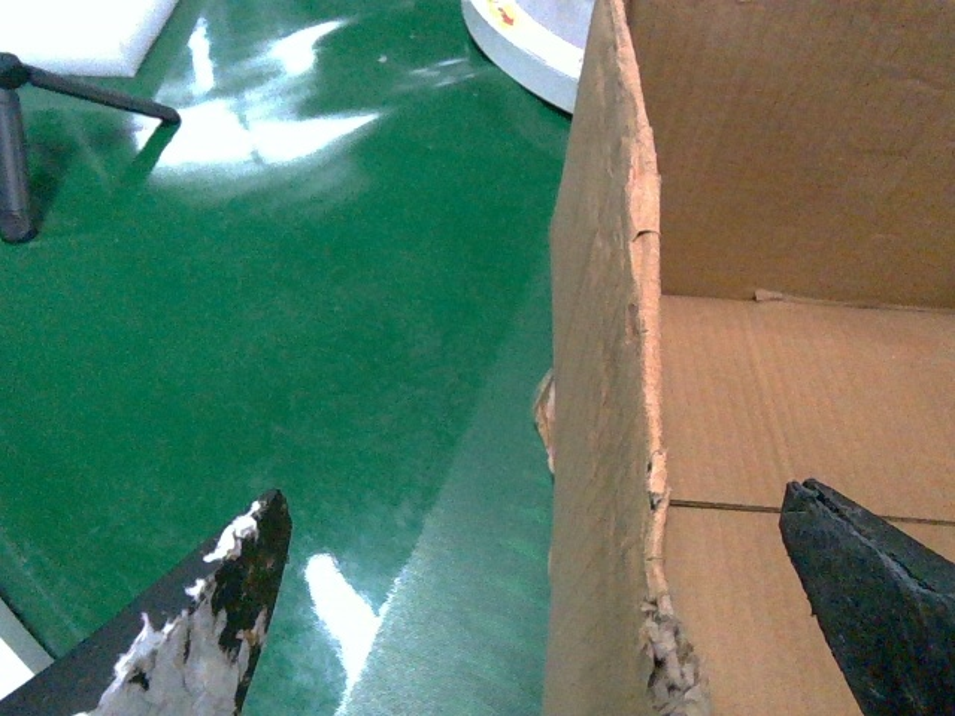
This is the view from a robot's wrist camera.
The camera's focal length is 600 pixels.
- the glossy dark-green conveyor belt seen at (297, 328) lateral offset: Left 5.1 inches
- the glossy dark-green conveyor belt seen at (297, 328) distance along gripper axis: 10.5 inches
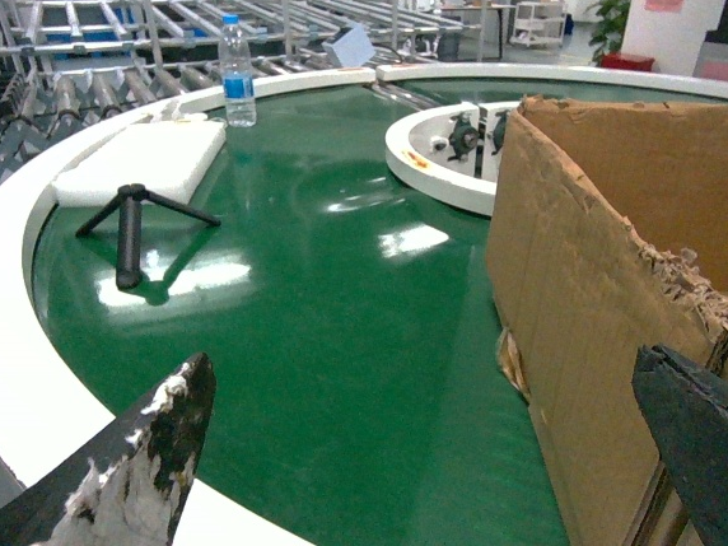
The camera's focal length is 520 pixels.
- the conveyor seen at (323, 317) lateral offset: Left 2.6 inches
- the conveyor seen at (323, 317) distance along gripper axis: 12.7 inches
